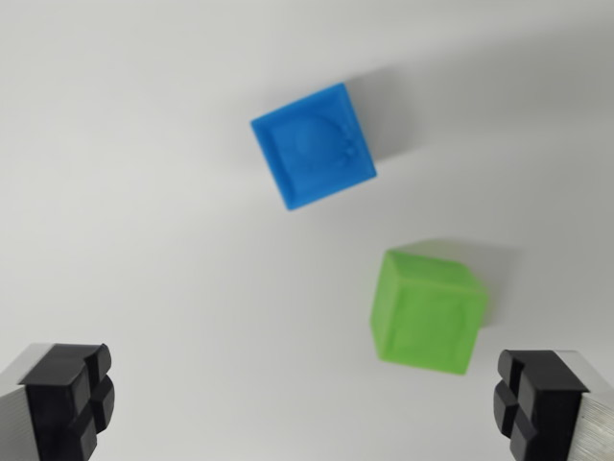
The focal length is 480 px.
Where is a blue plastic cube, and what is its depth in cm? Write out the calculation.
Location: (312, 139)
Opposite edges: (296, 101), (334, 192)
Size in the image = √((334 − 296)² + (192 − 101)²) = 99 px
Actual size ≈ 5.4 cm
Depth = focal length × actual size / size in the image = 480 × 5.4 / 99 = 26.2 cm
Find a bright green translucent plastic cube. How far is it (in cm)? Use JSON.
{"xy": [429, 306], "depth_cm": 28.8}
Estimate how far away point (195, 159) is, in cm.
31.9
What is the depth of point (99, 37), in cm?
30.1
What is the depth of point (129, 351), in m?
0.353
